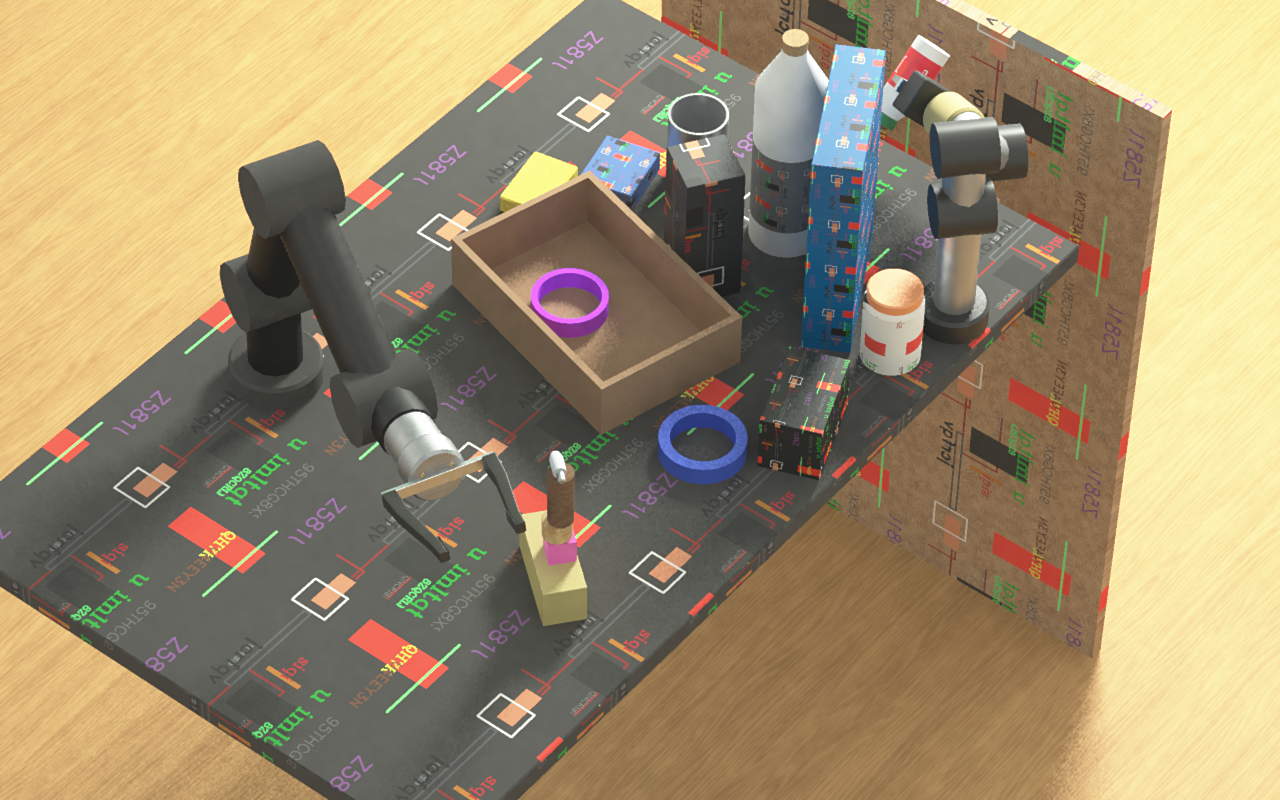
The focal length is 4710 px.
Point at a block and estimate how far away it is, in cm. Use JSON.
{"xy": [552, 581], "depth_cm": 517.5}
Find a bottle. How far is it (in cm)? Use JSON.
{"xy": [785, 147], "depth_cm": 547.6}
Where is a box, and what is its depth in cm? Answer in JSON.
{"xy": [803, 413], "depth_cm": 532.1}
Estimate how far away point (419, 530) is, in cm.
496.5
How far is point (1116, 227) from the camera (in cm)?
579.6
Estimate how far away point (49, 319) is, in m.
6.75
